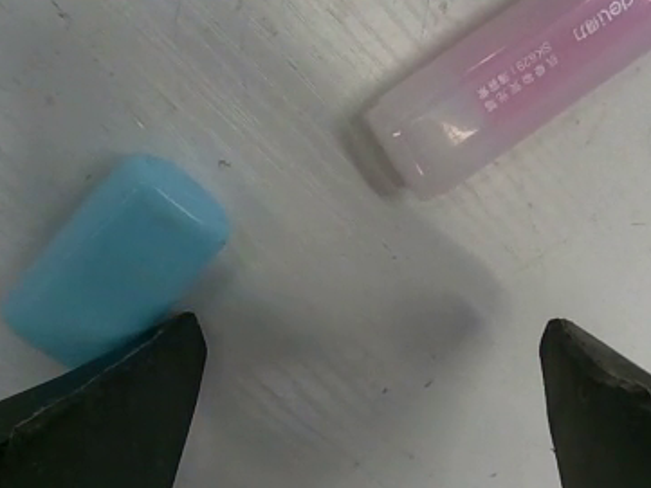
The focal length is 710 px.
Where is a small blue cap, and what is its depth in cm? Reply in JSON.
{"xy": [123, 260], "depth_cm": 12.9}
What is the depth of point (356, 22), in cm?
13.6
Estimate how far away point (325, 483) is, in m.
0.170
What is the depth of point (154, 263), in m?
0.131
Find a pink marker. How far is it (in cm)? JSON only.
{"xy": [605, 11], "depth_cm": 13.4}
